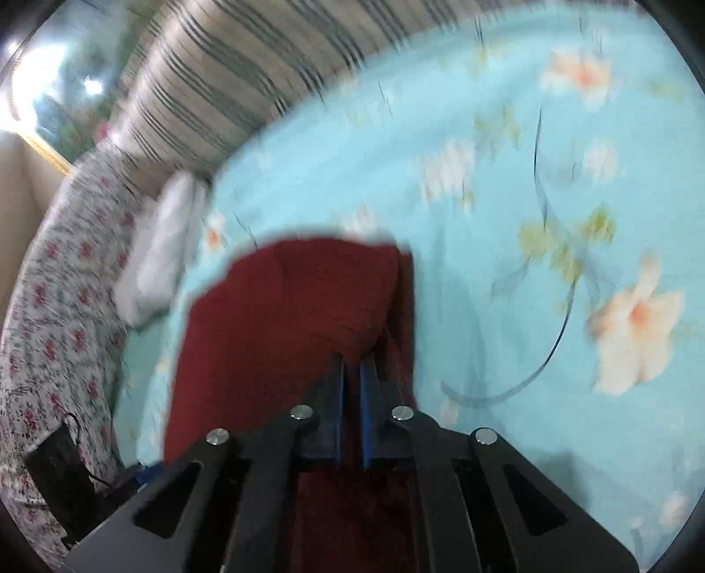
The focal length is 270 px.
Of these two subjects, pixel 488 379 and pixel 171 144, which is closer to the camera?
pixel 488 379

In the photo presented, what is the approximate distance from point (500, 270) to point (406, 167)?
0.151m

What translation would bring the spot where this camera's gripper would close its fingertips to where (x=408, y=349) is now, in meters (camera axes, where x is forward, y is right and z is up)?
(0.031, 0.035, 0.001)

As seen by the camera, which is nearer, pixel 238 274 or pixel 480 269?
pixel 480 269

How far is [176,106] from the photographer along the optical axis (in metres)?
0.363

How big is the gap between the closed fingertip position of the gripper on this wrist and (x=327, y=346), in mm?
21

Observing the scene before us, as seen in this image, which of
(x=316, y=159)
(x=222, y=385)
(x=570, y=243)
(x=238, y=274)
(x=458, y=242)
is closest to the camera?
(x=570, y=243)

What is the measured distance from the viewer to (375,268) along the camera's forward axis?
0.541 feet

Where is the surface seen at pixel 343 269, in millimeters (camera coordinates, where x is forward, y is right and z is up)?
(169, -4, 13)

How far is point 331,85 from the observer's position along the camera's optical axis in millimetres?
345

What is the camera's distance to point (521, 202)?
0.524 ft

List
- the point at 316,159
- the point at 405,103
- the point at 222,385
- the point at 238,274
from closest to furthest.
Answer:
the point at 222,385 → the point at 238,274 → the point at 405,103 → the point at 316,159

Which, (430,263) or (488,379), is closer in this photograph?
(488,379)

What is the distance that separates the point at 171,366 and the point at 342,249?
1.189 ft

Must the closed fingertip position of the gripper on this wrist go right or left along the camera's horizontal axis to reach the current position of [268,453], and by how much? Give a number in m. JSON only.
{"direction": "left", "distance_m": 0.023}

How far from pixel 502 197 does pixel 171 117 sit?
603 mm

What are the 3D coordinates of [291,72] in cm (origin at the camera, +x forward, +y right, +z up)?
(32.9, -9.5, 35.6)

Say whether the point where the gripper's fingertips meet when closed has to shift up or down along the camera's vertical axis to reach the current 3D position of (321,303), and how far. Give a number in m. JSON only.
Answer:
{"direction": "up", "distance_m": 0.029}

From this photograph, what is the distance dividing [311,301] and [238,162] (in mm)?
464

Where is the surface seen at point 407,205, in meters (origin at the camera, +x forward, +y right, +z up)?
(0.232, 0.052, 0.076)

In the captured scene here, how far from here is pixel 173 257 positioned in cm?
46.5

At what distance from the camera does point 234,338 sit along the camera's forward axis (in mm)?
180

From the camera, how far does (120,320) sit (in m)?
0.526

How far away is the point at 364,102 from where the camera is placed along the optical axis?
0.310 meters

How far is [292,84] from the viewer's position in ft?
1.147

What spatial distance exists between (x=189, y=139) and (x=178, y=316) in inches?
14.43

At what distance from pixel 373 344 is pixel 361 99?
347 mm
